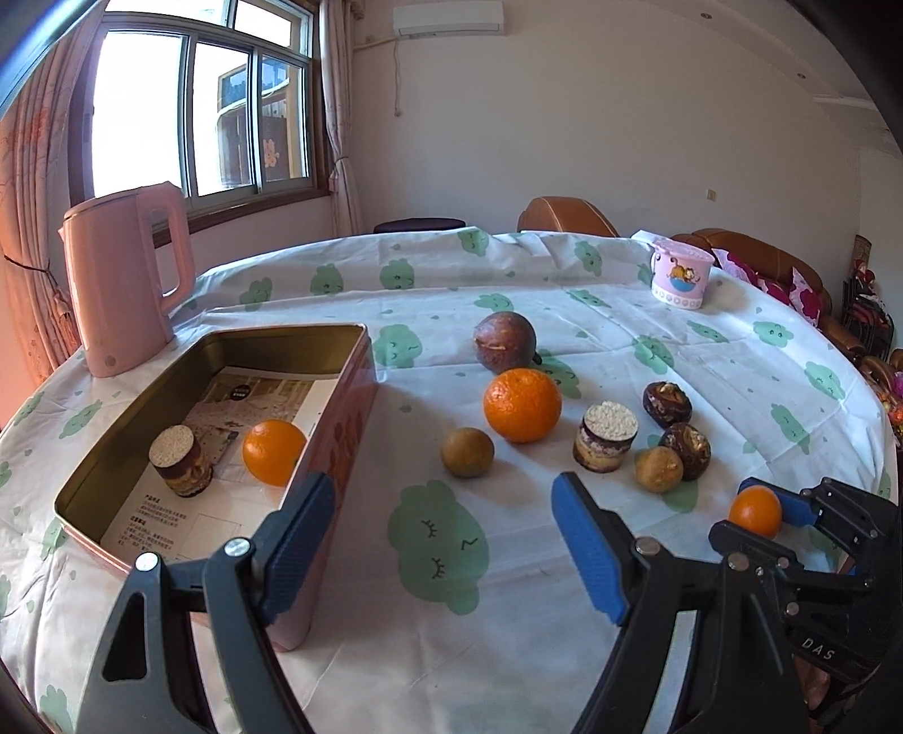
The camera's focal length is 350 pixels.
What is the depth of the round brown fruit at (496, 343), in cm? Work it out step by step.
Actual span ≈ 4.5 cm
Edges: (475, 349), (535, 333)
Span in pixels = √((535 − 475)² + (349 − 333)²) = 62 px
Distance from the camera = focal length × actual span / span in pixels = 350 × 4.5 / 62 = 25.4 cm
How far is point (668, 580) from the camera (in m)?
0.06
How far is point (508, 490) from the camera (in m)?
0.17
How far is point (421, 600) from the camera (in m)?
0.12
